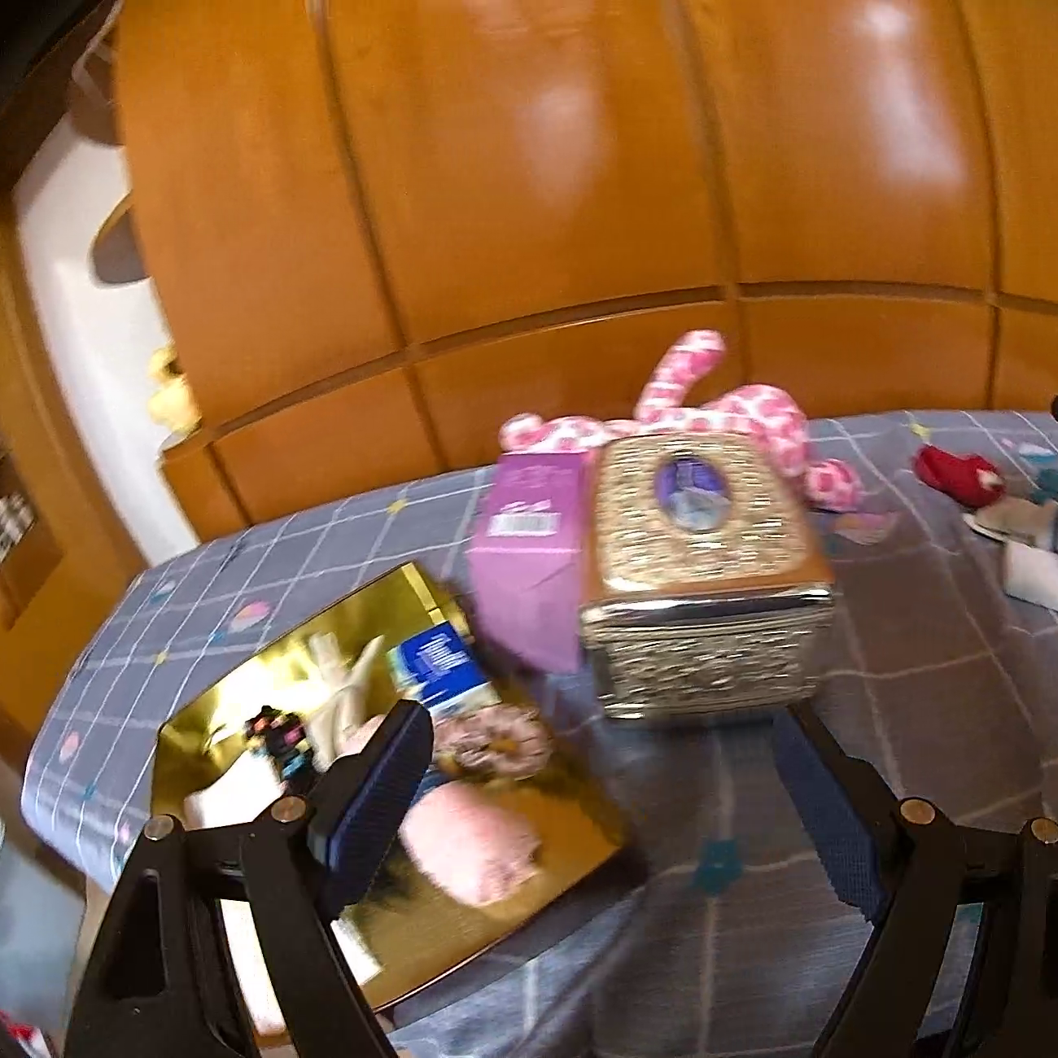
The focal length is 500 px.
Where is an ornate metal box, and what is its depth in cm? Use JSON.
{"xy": [711, 592], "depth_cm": 20.9}
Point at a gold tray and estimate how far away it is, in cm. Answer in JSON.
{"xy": [417, 931], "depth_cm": 19.3}
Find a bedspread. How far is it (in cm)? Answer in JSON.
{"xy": [978, 699], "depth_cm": 23.5}
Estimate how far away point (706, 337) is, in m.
0.377
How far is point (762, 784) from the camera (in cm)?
23.0
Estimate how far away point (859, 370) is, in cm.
53.3
